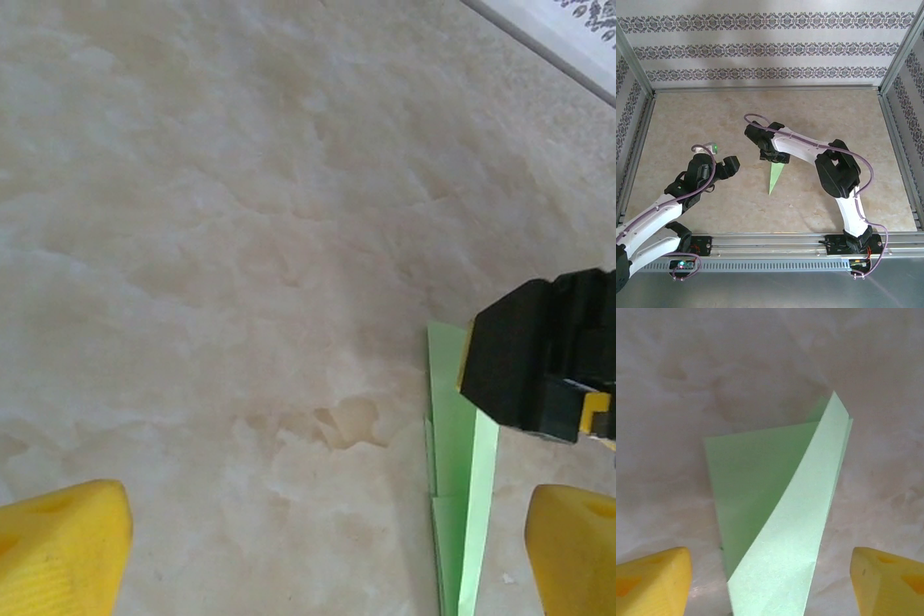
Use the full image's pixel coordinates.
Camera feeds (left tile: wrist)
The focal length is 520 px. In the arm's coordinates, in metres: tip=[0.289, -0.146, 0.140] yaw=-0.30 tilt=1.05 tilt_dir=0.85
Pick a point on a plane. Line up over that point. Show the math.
Plane: at (458, 487)
Spot straight below the gripper: (127, 539)
Offset right in the image: about 0.171 m
Offset up in the image: about 0.032 m
Image right, in the arm's axes = (cos(yaw), sin(yaw)) = (cos(-0.30), sin(-0.30)) = (0.955, -0.296)
Image up, in the arm's axes = (-sin(yaw), cos(yaw)) = (0.296, 0.955)
Move = offset right * image right + offset up * image up = 0.171 * (0.955, -0.296) + 0.032 * (0.296, 0.955) = (0.173, -0.020) m
New position = tip + move = (0.289, -0.146) + (0.173, -0.020) = (0.462, -0.166) m
Length of the move = sqrt(0.173^2 + (-0.020)^2) = 0.174 m
Lined up to begin with (within 0.02 m)? 0.174 >= 0.02, so no
